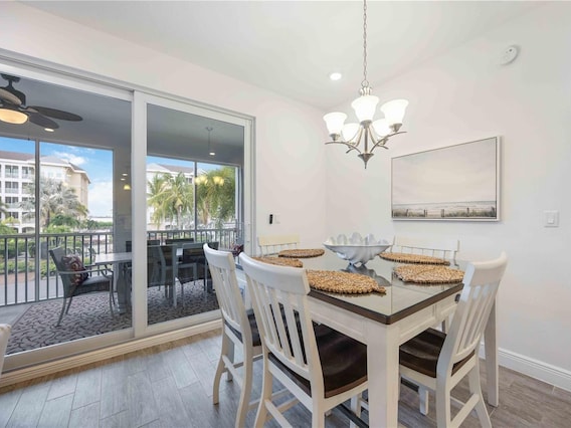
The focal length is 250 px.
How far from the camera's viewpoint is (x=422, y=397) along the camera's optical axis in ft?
4.87

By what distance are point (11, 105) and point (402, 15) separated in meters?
3.02

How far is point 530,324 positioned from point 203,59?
356cm

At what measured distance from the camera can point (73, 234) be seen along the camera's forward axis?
2305 millimetres

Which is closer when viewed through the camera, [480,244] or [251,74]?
[480,244]

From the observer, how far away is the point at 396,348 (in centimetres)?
92

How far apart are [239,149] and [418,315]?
8.13 feet

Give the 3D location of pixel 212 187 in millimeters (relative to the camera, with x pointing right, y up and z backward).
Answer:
(-800, 292, -2804)

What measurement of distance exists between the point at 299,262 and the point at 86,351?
189 cm

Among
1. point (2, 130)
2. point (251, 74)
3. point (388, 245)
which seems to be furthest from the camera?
point (251, 74)

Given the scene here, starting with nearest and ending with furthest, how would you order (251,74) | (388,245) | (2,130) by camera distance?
1. (388,245)
2. (2,130)
3. (251,74)

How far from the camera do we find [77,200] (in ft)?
7.59

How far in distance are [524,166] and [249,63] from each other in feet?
8.26

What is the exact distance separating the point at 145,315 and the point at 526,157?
3.38 metres

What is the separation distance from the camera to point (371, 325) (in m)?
0.92

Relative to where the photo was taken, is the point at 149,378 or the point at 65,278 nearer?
the point at 149,378

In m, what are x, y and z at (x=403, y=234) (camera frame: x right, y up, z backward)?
(1.25, -0.22, -2.66)

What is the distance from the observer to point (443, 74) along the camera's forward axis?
234 cm

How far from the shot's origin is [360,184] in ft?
10.2

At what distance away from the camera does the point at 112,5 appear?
6.01 ft

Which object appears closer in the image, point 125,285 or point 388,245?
point 388,245

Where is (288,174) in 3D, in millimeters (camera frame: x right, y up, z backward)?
(37, 500, -3207)

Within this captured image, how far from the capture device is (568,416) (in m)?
1.45
